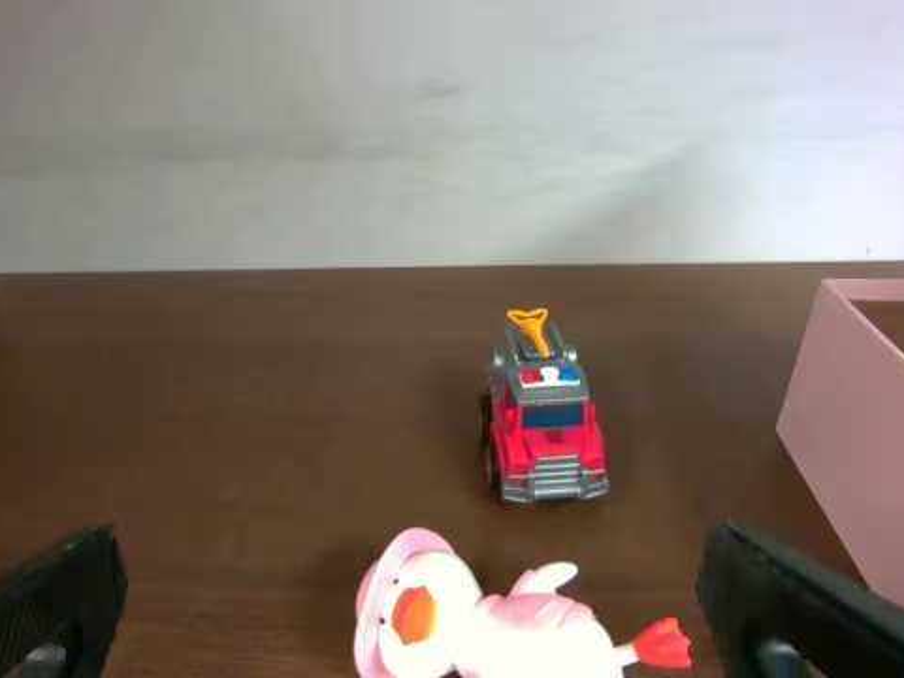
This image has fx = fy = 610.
Prompt: how far in front of the tool tip is the truck @ (541, 435), along the approach
Response: Around 20.0 cm to go.

Prompt: The truck @ (541, 435) on the left side of the tool?
Response: no

